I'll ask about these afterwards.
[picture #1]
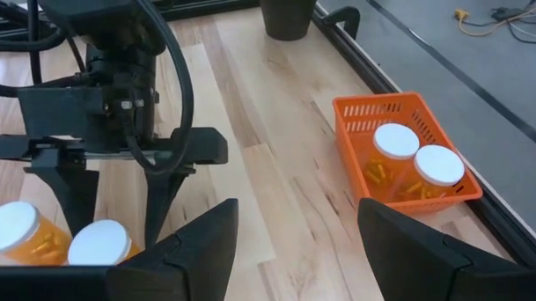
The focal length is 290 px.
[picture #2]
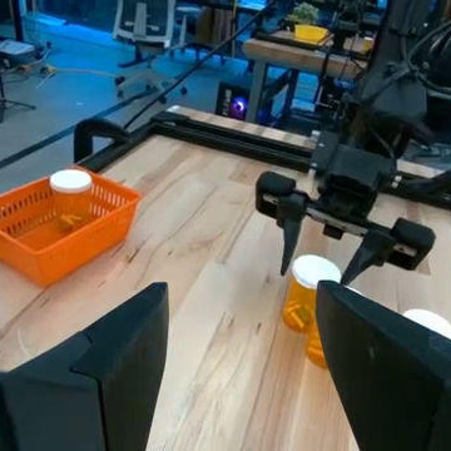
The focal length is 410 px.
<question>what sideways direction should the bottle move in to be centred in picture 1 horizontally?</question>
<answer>right</answer>
